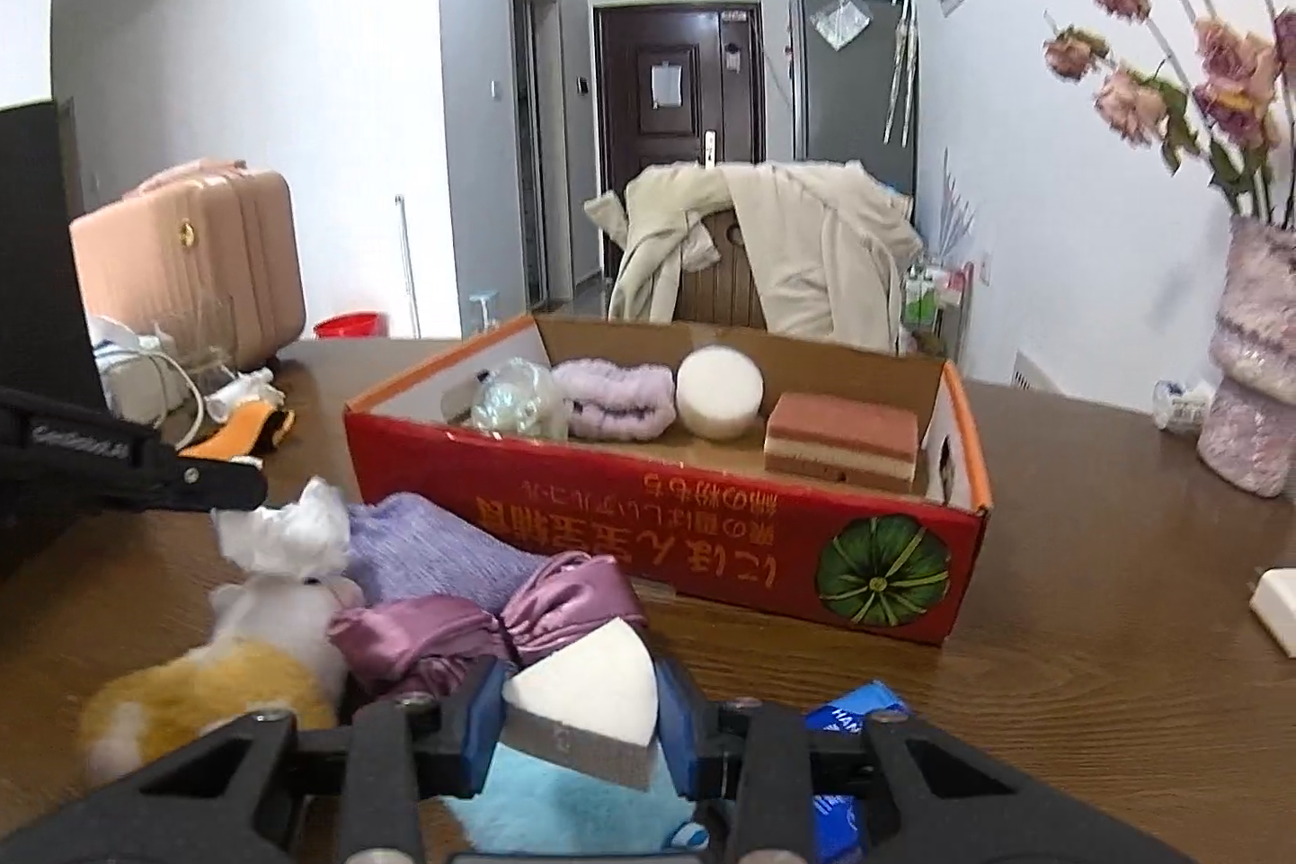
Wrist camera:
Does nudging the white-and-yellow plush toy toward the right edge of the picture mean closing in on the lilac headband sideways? Yes.
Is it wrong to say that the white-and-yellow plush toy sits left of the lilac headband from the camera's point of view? No.
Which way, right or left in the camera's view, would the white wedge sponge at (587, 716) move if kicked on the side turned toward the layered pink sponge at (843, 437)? Left.
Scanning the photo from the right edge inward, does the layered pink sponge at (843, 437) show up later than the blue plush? No.
